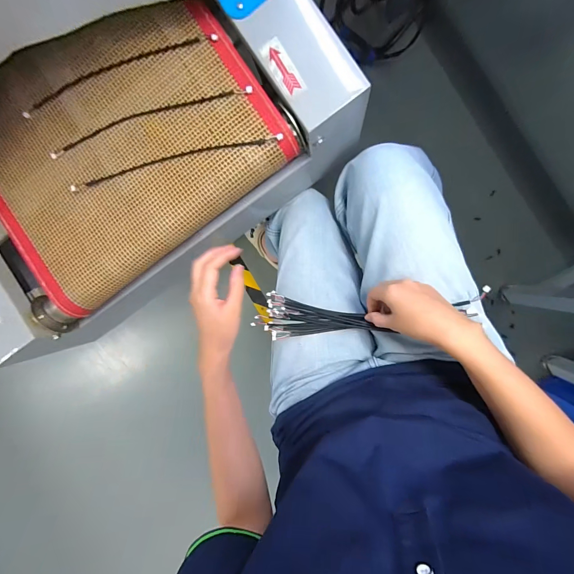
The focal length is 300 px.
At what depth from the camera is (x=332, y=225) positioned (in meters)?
0.512

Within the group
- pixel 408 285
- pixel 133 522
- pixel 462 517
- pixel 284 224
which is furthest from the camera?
pixel 133 522

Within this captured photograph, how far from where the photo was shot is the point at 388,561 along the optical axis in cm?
20.8

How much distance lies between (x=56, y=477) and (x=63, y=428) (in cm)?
24.0

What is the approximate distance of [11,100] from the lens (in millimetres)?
386

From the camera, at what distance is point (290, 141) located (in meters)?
0.372

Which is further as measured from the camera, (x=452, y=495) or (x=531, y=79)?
(x=531, y=79)

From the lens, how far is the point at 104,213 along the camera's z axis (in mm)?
398

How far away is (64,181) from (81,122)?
82 millimetres

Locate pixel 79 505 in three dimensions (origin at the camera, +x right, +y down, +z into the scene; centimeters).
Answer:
(-110.2, 115.7, 157.6)

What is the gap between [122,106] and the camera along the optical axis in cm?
39.4

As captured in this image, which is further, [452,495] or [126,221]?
[126,221]

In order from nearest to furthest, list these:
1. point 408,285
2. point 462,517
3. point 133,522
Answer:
point 462,517, point 408,285, point 133,522

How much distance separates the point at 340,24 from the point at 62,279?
104.7cm

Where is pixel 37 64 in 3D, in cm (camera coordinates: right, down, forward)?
(-31.9, -28.4, 38.8)

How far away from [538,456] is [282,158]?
420mm

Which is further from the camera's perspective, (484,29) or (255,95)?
(484,29)

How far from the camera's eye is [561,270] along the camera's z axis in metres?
0.803

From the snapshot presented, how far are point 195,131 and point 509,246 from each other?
888mm

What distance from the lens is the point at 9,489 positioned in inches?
56.44

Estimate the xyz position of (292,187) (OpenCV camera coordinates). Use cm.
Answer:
(1.1, -18.2, 55.0)

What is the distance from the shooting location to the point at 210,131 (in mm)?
377

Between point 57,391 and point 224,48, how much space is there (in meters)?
1.875
